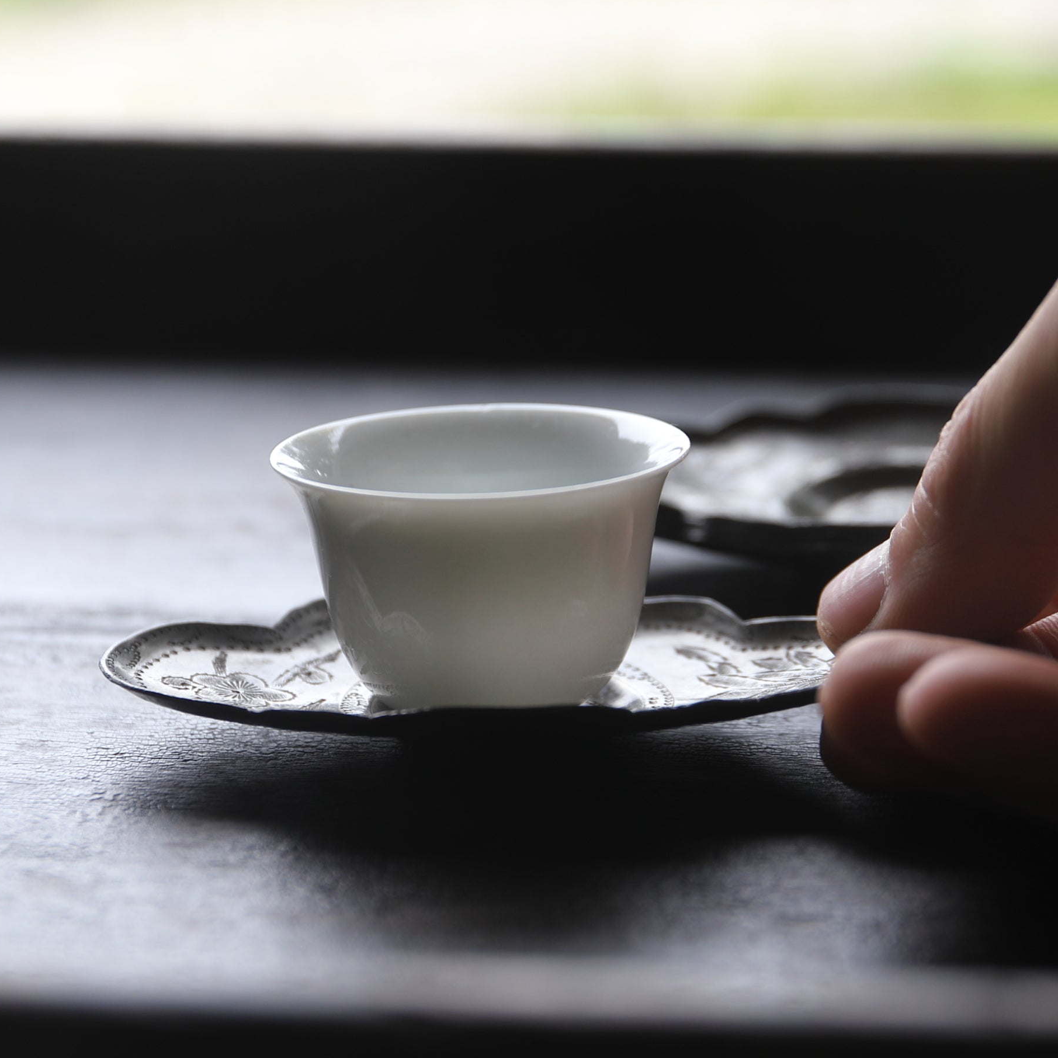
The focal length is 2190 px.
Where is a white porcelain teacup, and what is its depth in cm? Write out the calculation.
Location: (482, 544)
Opposite edges: (318, 547), (648, 544)
Apparent size = √((648 − 318)² + (547 − 544)²) = 330 px
True size ≈ 4.4 cm
Distance = focal length × true size / apparent size = 2190 × 4.4 / 330 = 29.2 cm
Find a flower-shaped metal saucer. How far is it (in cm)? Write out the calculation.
Location: (334, 699)
Opposite edges: (107, 675), (825, 669)
Apparent size = √((825 − 107)² + (675 − 669)²) = 718 px
True size ≈ 10.1 cm
Distance = focal length × true size / apparent size = 2190 × 10.1 / 718 = 30.8 cm
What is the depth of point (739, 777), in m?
0.290
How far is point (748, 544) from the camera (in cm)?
37.3
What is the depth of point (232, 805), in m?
0.283
